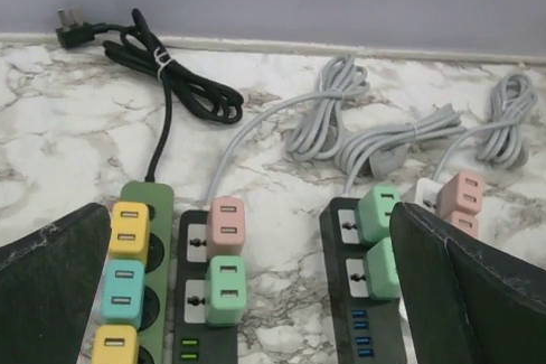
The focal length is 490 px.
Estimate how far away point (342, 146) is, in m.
0.51
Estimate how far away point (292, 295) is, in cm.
43.4
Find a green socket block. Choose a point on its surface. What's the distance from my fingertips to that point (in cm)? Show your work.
Where the fingertips would meet: pixel (251, 215), depth: about 14.9 cm
Green socket block: pixel (377, 262), depth: about 40.5 cm
Forward = object depth - fingertip depth = 40.5 - 14.9 = 25.6 cm
Right of the fingertips: about 9.3 cm
Down from the fingertips: about 7.2 cm
Straight-line distance = sqrt(forward^2 + right^2 + down^2) = sqrt(25.6^2 + 9.3^2 + 7.2^2) = 28.2 cm
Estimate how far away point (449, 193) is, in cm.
46.7
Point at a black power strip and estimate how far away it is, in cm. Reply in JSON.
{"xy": [367, 332], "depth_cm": 39.9}
